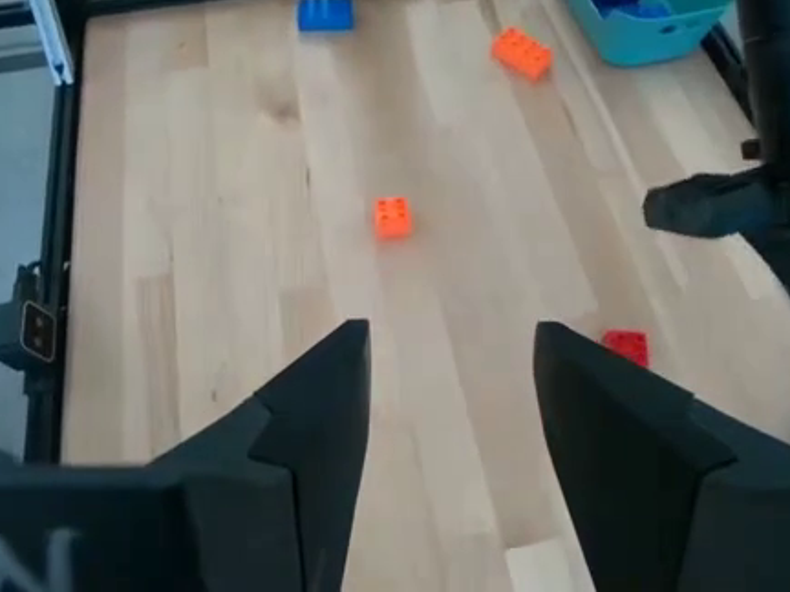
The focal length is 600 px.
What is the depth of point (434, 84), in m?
0.670
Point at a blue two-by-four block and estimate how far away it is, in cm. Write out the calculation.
Pixel: (322, 10)
Opposite edges: (297, 14), (353, 14)
Apparent size = 353 - 297 = 56 px
True size: about 6.7 cm
Distance from the camera = focal length * true size / apparent size = 600 * 6.7 / 56 = 71.8 cm
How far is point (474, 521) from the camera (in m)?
0.458
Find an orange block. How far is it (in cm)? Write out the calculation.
Pixel: (516, 50)
Opposite edges: (496, 37), (547, 70)
Apparent size = sqrt((547 - 496)^2 + (70 - 37)^2) = 61 px
True size: about 7.0 cm
Distance from the camera = focal length * true size / apparent size = 600 * 7.0 / 61 = 68.9 cm
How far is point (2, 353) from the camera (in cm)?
46.7
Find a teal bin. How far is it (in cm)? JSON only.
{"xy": [635, 41], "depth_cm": 64.4}
